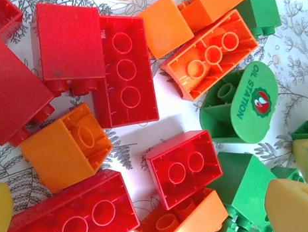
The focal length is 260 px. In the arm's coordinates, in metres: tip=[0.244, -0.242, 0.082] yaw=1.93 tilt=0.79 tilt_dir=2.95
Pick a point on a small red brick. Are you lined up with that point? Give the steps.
Small red brick: at (184, 167)
Going straight down, the gripper lands at: (97, 180)
Gap right in the image: about 0.056 m
Gap up in the image: about 0.005 m
Image right, in the arm's axes = (cos(yaw), sin(yaw)) = (cos(1.93), sin(1.93)) = (-0.352, 0.936)
Image up, in the arm's axes = (-sin(yaw), cos(yaw)) = (-0.936, -0.352)
Move = gap right * image right + gap up * image up = 0.056 * (-0.352, 0.936) + 0.005 * (-0.936, -0.352) = (-0.024, 0.051) m
Target = tip + move = (0.244, -0.242) + (-0.024, 0.051) = (0.220, -0.191) m
Distance to move = sqrt((-0.024)^2 + 0.051^2) = 0.056 m
Lined up (within 0.02 m)? 0.056 >= 0.02, so no
